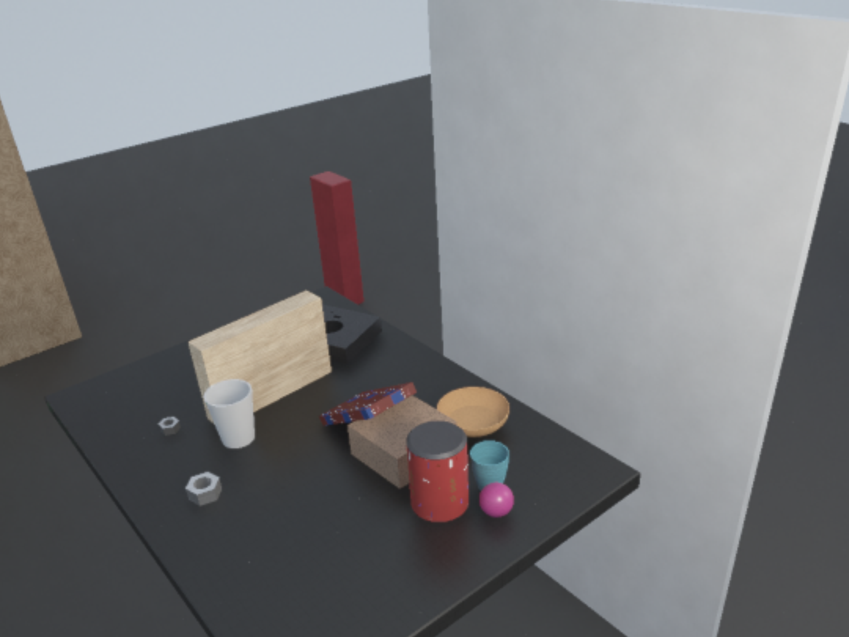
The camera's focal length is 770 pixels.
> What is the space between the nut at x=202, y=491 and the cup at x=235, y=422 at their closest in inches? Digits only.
2.9
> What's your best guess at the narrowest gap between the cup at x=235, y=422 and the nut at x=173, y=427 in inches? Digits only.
2.9
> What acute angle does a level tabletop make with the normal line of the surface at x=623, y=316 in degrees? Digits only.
0
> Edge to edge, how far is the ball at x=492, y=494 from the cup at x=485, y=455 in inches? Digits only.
0.3
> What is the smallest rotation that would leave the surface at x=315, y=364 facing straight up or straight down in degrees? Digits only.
90
